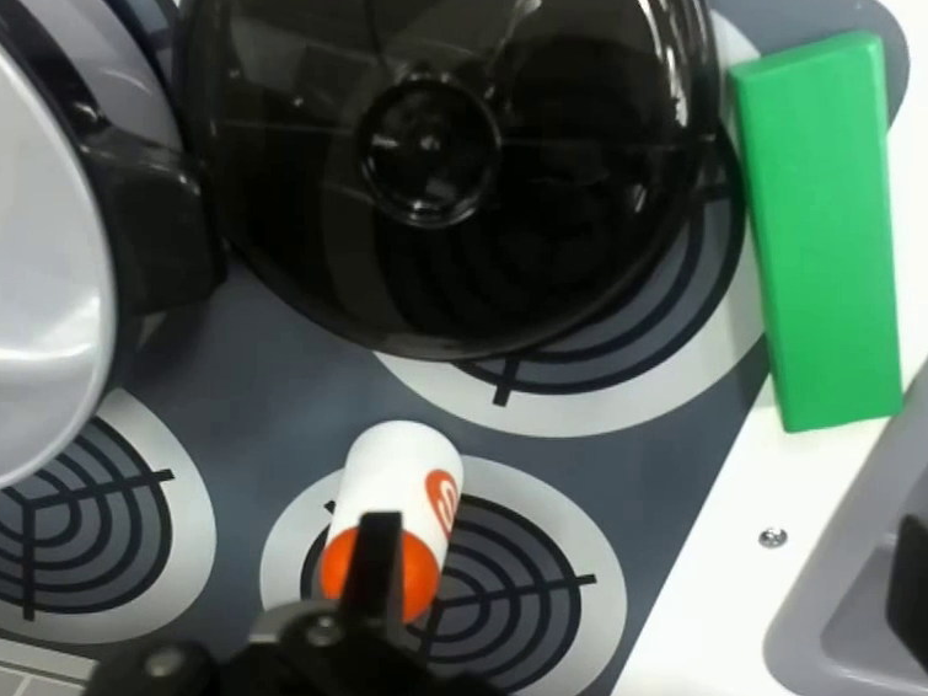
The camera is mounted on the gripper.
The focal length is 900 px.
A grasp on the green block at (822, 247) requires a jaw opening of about 30 millimetres.
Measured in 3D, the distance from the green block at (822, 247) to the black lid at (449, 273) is 87 millimetres.
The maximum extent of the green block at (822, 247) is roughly 91 millimetres.
